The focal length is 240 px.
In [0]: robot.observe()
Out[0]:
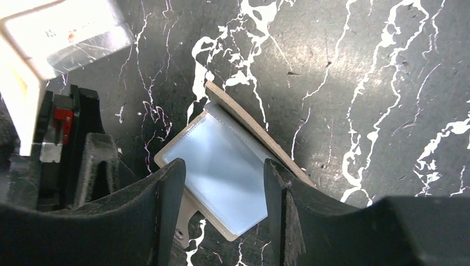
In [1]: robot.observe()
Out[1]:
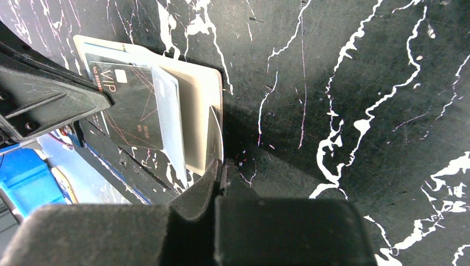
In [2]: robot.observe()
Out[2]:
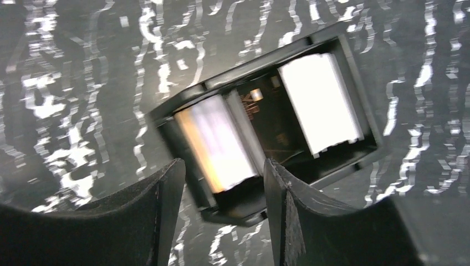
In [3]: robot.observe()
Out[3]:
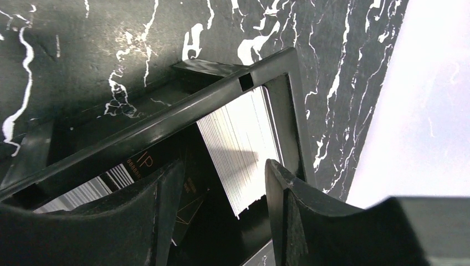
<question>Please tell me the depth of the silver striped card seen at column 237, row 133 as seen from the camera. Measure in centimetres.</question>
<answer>Roughly 14.2 cm from the viewpoint.</answer>
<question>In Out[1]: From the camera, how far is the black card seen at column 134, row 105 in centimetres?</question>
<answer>21.2 cm or so.</answer>
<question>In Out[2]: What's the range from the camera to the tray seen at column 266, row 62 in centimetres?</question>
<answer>Maybe 18.3 cm.</answer>
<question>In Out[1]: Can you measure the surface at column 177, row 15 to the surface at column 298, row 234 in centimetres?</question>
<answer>Best guess: 16.3 cm.</answer>
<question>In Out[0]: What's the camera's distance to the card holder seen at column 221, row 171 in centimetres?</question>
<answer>It's 20.3 cm away.</answer>
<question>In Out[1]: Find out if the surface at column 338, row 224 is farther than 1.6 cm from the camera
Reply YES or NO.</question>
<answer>YES.</answer>
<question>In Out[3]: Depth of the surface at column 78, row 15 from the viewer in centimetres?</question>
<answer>I'd say 13.0 cm.</answer>
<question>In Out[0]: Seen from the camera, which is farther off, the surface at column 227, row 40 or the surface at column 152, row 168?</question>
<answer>It's the surface at column 152, row 168.</answer>
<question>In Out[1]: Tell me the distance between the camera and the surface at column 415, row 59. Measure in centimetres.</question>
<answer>9.3 cm, roughly.</answer>
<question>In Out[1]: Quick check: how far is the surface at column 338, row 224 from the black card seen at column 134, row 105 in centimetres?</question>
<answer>Somewhere around 21.1 cm.</answer>
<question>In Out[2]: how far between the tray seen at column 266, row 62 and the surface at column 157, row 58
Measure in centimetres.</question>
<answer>Roughly 12.2 cm in a straight line.</answer>
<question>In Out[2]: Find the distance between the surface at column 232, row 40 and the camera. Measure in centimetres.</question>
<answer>The camera is 25.4 cm from the surface at column 232, row 40.</answer>
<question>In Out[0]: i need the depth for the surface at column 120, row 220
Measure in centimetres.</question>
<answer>About 6.3 cm from the camera.</answer>
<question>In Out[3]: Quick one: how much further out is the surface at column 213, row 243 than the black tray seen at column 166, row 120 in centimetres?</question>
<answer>6.7 cm behind.</answer>
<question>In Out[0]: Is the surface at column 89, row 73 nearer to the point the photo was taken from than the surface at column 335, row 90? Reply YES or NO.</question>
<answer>NO.</answer>
